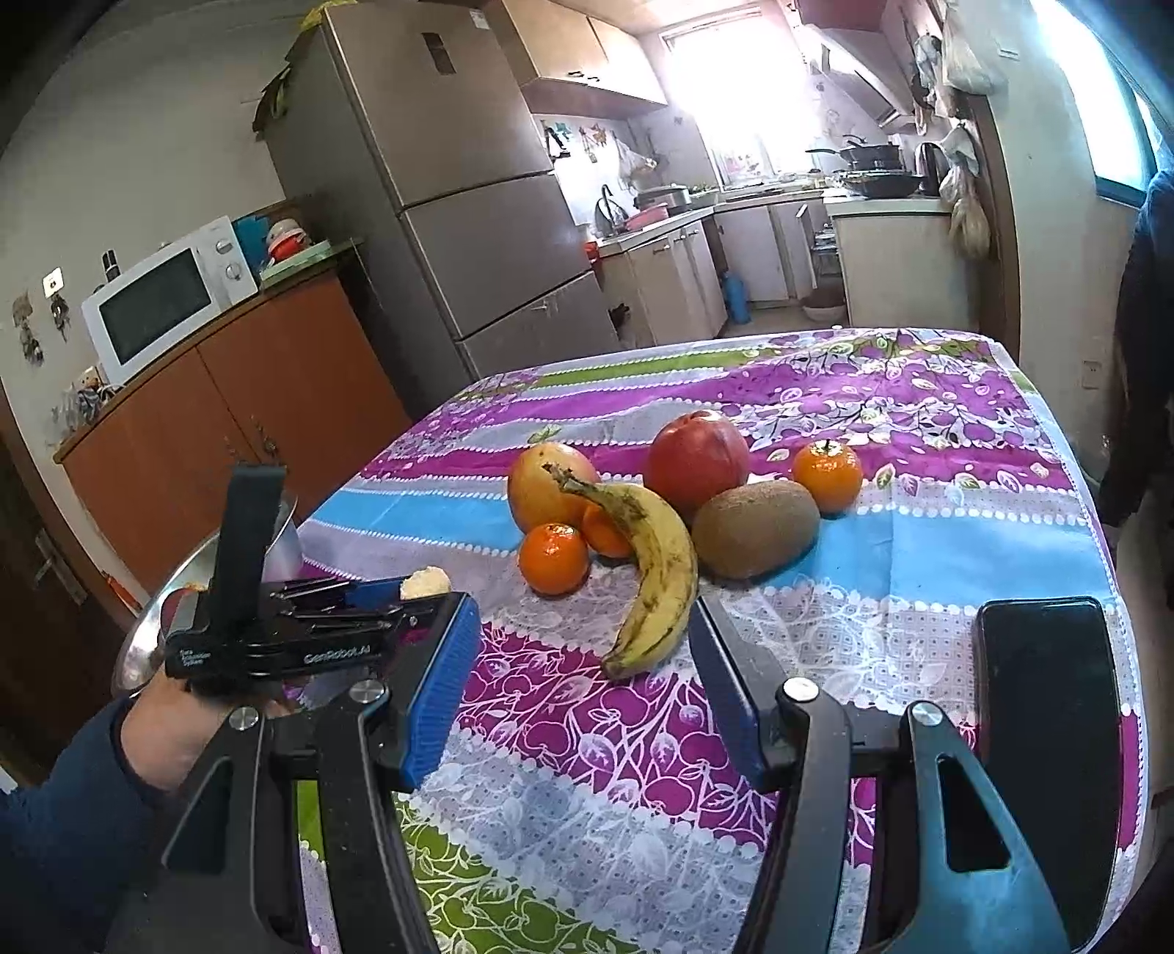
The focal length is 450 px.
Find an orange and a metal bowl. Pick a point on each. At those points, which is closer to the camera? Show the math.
Orange: at (552, 555), depth ~ 27.0 cm
Metal bowl: at (283, 558), depth ~ 33.5 cm
Depths: 27.0 < 33.5
Answer: orange
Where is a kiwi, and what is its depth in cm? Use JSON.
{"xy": [752, 528], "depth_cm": 22.4}
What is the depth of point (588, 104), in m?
2.15
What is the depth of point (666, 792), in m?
0.16
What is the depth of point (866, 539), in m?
0.22
